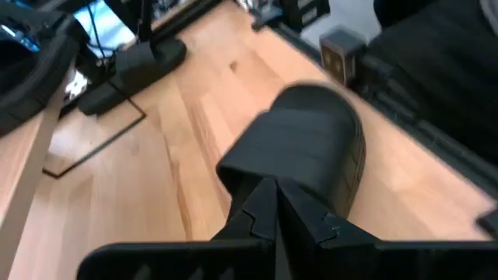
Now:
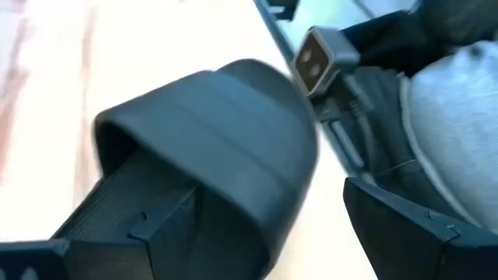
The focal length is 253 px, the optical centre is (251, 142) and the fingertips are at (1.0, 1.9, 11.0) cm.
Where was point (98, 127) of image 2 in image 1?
[218, 171]
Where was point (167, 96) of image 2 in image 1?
[245, 143]
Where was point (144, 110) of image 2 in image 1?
[236, 155]
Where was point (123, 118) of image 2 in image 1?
[227, 163]
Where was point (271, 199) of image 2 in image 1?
[321, 175]
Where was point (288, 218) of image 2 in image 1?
[339, 182]
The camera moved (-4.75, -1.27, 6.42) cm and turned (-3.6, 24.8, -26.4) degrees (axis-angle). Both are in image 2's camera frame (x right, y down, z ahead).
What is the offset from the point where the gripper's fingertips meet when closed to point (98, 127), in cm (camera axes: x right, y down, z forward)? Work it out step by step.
In image 1: (218, 171)
Lens distortion: small, but there's too little parallax to triangulate reliably
Estimated depth ≈ 10.7 cm
Right of the camera = (x - centre x) * depth / focal length = (98 - 251) * 10.7 / 253 = -6.5 cm
Down from the camera = (y - centre y) * depth / focal length = (127 - 142) * 10.7 / 253 = -0.6 cm
From the fingertips = (right, down, depth) - fingertips = (-6.5, -0.6, 10.7) - (1.0, 1.9, 11.0) = (-7.5, -2.5, -0.3) cm
Would the fingertips close on that exact spot? no
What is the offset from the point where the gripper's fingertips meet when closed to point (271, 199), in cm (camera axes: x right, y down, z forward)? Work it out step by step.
In image 1: (321, 175)
Lens distortion: small
With the camera's turn undone = (321, 175) rotated by (3.6, -24.8, 26.4) degrees = (195, 161)
Parallax in x = 195 - 271 = -76 px
Pixels from centre = 195 - 251 = -56 px
Depth = (focal length * move right - pixels from centre * move ahead) / parallax = (253 * (-4.75) - (-56) * 6.42) / (-76) = (-1201.75 - (-359.52)) / (-76) = -842.23 / (-76) = 11.1 cm
Right of the camera = (x - centre x) * depth / focal length = (271 - 251) * 11.1 / 253 = 0.9 cm
Down from the camera = (y - centre y) * depth / focal length = (199 - 142) * 11.1 / 253 = 2.5 cm
From the fingertips = (right, down, depth) - fingertips = (0.9, 2.5, 11.1) - (1.0, 1.9, 11.0) = (-0.1, 0.6, 0.1) cm
Would the fingertips close on that exact spot? yes
